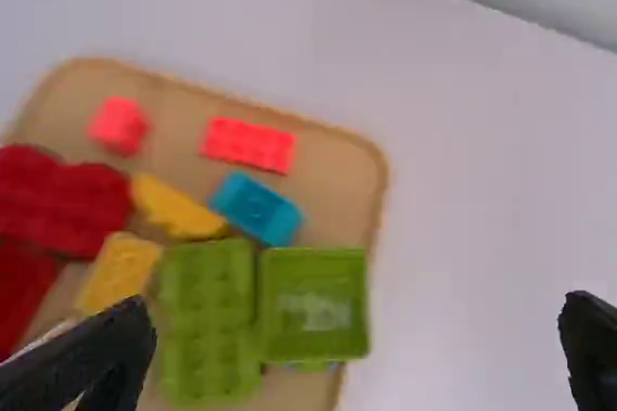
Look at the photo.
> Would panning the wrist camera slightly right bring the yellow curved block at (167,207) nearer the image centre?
no
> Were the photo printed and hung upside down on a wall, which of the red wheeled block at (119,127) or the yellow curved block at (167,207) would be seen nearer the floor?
the red wheeled block
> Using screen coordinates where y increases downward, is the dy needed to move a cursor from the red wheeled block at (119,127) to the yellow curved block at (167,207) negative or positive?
positive
